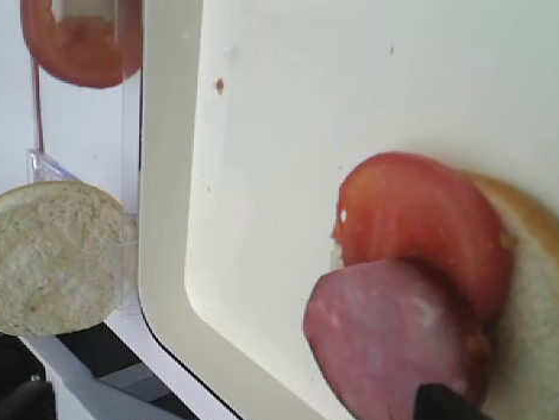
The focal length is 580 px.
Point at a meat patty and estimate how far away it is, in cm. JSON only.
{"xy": [390, 332], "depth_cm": 16.5}
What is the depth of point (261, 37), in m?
0.227
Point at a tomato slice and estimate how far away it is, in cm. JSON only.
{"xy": [406, 207], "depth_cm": 16.5}
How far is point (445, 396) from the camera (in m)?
0.109
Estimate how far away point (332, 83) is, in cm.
20.4
